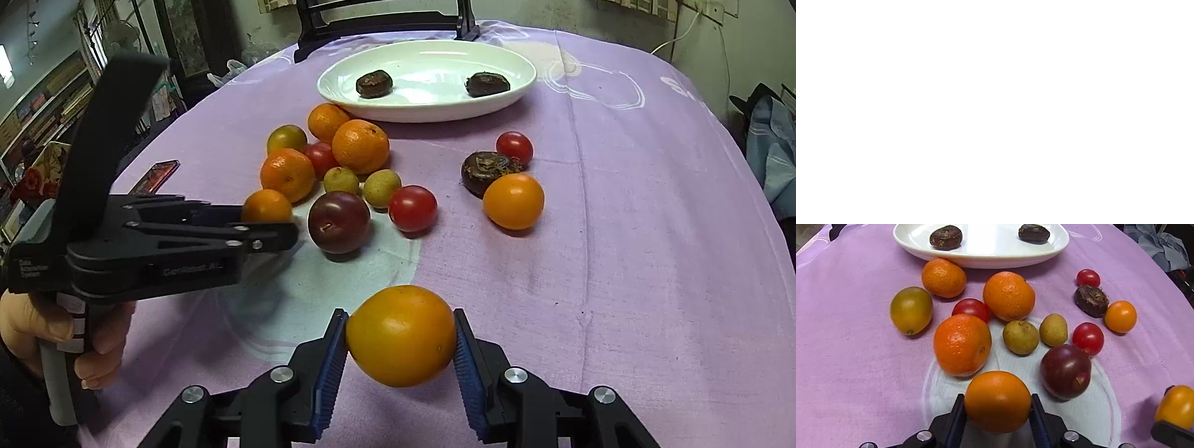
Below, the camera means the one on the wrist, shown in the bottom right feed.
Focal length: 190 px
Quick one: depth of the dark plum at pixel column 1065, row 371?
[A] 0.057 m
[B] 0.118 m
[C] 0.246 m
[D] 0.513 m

[B] 0.118 m

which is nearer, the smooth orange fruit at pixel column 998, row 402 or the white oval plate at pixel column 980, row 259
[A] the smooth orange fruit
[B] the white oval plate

[A] the smooth orange fruit

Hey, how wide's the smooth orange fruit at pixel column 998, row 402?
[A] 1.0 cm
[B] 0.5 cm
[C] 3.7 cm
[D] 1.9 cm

[C] 3.7 cm

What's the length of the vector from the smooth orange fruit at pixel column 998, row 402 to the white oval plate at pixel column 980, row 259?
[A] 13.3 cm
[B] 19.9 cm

[A] 13.3 cm

